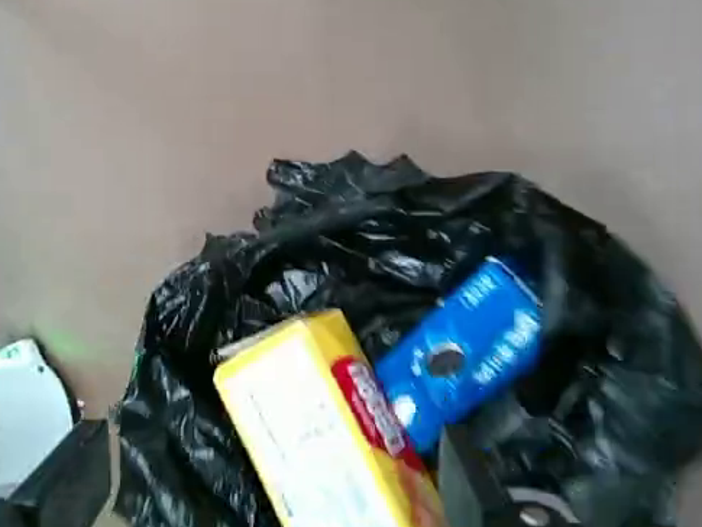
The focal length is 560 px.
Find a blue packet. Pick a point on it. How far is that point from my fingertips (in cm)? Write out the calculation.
Where the fingertips would meet: at (278, 429), depth ≈ 15.6 cm
Blue packet: at (465, 348), depth ≈ 30.7 cm
Forward = object depth - fingertip depth = 30.7 - 15.6 = 15.1 cm
Right of the fingertips ≈ 9.4 cm
Down from the fingertips ≈ 0.5 cm
Distance = sqrt(forward^2 + right^2 + down^2) = sqrt(15.1^2 + 9.4^2 + 0.5^2) = 17.8 cm
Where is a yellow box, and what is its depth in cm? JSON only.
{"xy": [326, 455], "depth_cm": 32.1}
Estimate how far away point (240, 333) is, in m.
0.450
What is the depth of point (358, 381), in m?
0.322
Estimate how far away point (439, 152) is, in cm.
38.5
